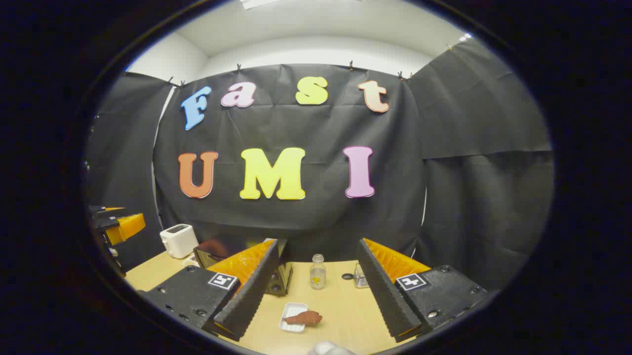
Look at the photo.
1. Which has more distance from the camera: the point at (304, 258) or the small bottle seen at (317, 271)? Use a full sentence.
Looking at the small bottle seen at (317, 271) and the point at (304, 258), the one further back is the point at (304, 258).
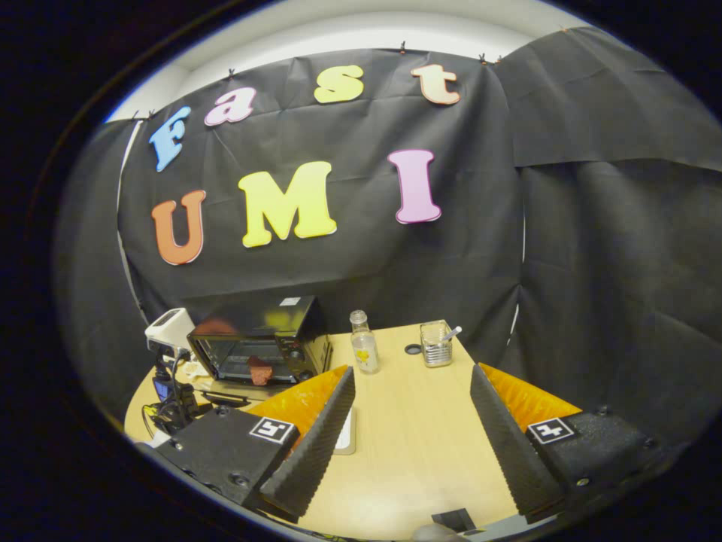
2. Which has more distance from the camera: the point at (436, 306) or the point at (601, 333)? Use a full sentence.
Looking at the point at (601, 333) and the point at (436, 306), the one further back is the point at (436, 306).
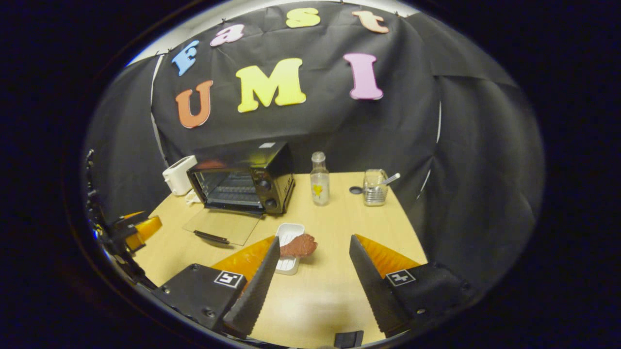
3. Which has more distance from the camera: the point at (291, 235) or the small white dish seen at (287, 264)? Use a full sentence.
Looking at the small white dish seen at (287, 264) and the point at (291, 235), the one further back is the point at (291, 235).
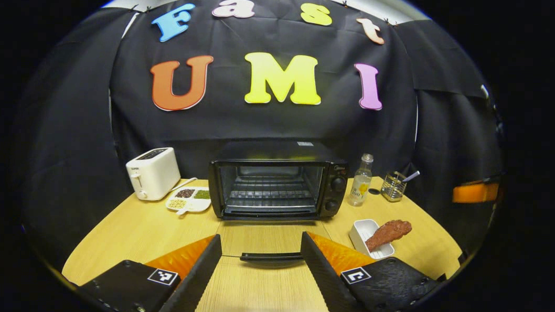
4. Which has more distance from the camera: the black electric oven seen at (277, 181) or the point at (361, 72)? Use a full sentence.
Looking at the point at (361, 72) and the black electric oven seen at (277, 181), the one further back is the point at (361, 72).
